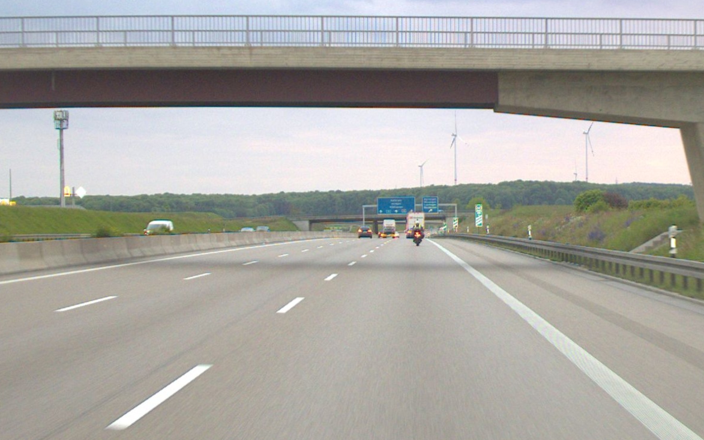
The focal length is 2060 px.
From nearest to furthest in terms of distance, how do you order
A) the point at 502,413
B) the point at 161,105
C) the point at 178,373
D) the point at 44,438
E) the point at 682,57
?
the point at 44,438 < the point at 502,413 < the point at 178,373 < the point at 682,57 < the point at 161,105

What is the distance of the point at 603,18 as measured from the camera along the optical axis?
66.2 meters

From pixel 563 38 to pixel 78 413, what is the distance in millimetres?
51780

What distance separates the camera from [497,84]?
67.6 m

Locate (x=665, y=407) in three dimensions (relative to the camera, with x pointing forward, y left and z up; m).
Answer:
(16.47, -2.53, -1.50)

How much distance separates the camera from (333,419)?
1540 cm

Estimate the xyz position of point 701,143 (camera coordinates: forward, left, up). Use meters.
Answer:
(71.12, -12.14, 2.64)

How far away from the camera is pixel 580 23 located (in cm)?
6622

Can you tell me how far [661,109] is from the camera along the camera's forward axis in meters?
67.4

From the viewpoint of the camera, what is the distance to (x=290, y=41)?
66543 millimetres

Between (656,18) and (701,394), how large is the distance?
162 feet

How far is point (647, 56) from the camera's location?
66.0 metres

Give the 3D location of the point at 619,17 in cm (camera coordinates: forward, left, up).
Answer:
(6615, -863, 650)

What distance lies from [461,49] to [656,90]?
6.67 m

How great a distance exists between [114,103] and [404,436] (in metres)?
58.4

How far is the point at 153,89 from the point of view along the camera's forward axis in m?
68.1

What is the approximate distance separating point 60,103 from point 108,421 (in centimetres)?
5715

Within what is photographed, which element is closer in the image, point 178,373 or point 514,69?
point 178,373

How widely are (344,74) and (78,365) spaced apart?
4768cm

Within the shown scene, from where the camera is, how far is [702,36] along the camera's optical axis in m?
66.1

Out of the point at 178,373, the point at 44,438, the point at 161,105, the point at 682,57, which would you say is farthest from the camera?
the point at 161,105
